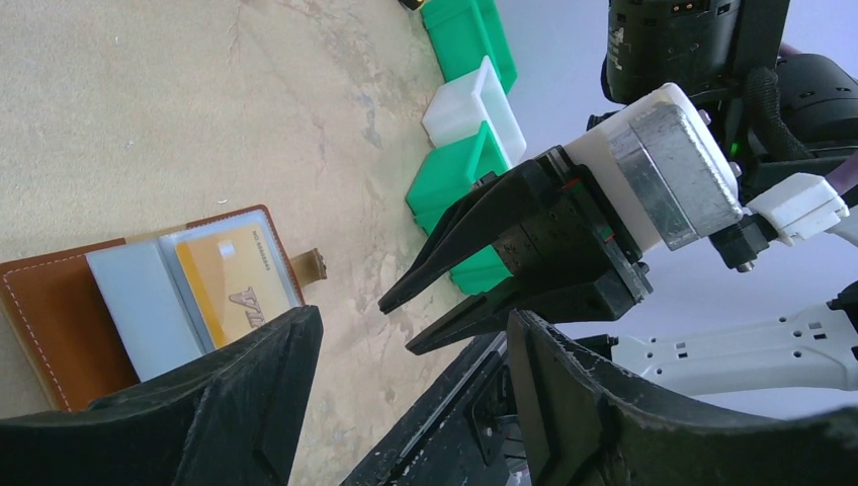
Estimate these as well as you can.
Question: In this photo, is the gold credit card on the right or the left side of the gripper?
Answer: Left.

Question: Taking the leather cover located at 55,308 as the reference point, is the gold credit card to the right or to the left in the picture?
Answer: Right.

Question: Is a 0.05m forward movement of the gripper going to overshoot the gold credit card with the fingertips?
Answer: No.

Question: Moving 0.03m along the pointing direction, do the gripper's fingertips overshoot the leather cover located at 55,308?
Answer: Yes.

